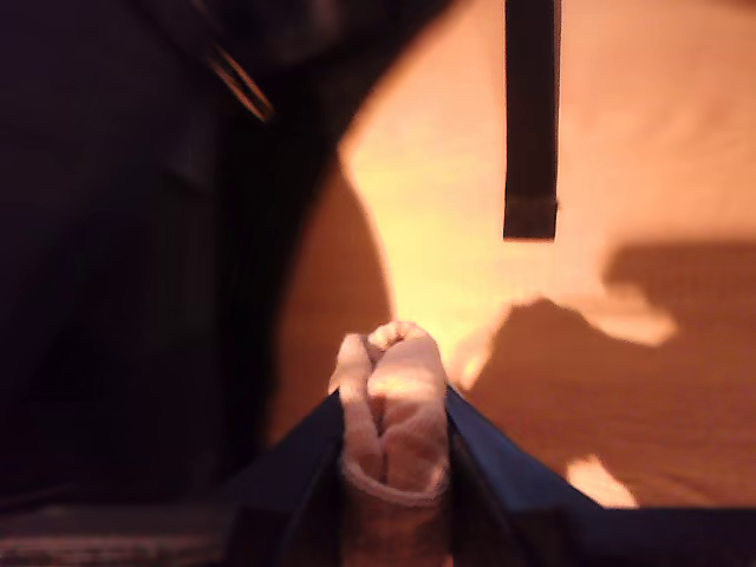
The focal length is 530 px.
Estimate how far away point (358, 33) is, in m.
0.33
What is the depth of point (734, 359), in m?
0.26
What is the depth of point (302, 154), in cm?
33.0
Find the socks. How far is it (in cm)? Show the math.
Pixel: (396, 391)
Opposite edges: (343, 447), (448, 442)
Size in the image = √((448 − 343)² + (447 − 442)²) = 105 px
Real size ≈ 2.0 cm
Distance = focal length × real size ÷ size in the image = 530 × 2.0 ÷ 105 = 10.1 cm
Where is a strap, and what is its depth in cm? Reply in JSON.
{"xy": [532, 118], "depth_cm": 30.4}
